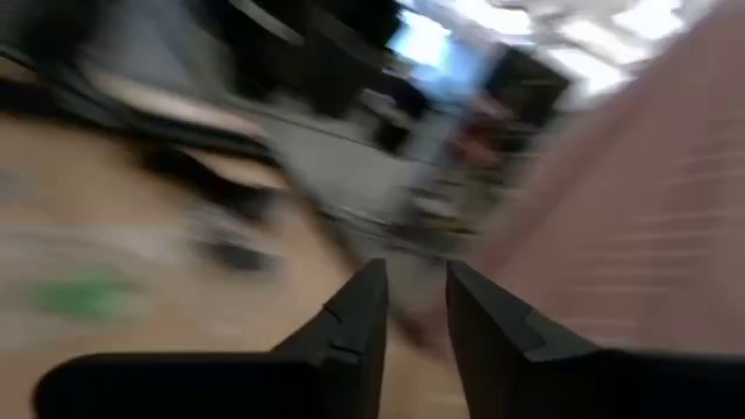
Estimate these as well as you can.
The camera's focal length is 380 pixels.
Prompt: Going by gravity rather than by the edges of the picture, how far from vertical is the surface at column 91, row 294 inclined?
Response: 88 deg

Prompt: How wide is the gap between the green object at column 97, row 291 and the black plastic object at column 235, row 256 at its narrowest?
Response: 113 mm

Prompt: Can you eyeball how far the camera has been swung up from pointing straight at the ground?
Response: 68 deg

